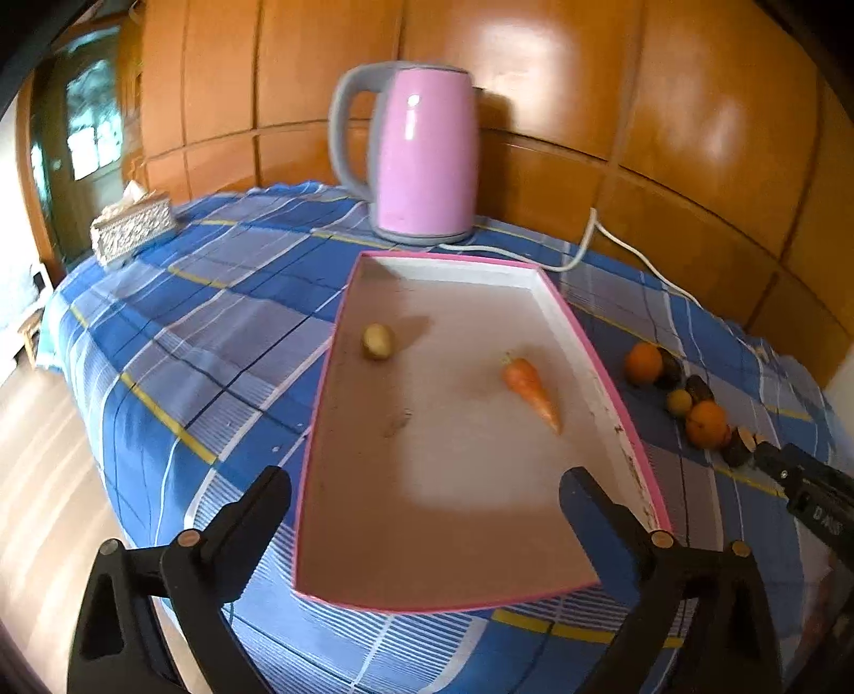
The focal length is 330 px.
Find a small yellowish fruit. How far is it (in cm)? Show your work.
Location: (378, 340)
Endpoints: (377, 323), (377, 360)
Span in pixels = 360 - 323 = 37 px
True span ~ 2.5 cm
Distance from the camera = focal length * true span / span in pixels = 330 * 2.5 / 37 = 22.3 cm
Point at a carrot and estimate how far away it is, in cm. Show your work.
Location: (531, 387)
Endpoints: (504, 361), (558, 412)
Span in pixels = sqrt((558 - 504)**2 + (412 - 361)**2) = 74 px
True span ~ 5.1 cm
Distance from the camera = focal length * true span / span in pixels = 330 * 5.1 / 74 = 22.7 cm
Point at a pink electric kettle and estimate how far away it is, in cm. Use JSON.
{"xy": [422, 155], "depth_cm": 31.6}
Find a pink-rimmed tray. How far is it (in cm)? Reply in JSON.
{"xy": [583, 345], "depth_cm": 23.1}
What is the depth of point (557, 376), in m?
0.24
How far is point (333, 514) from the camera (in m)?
0.15
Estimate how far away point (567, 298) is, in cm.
33.5
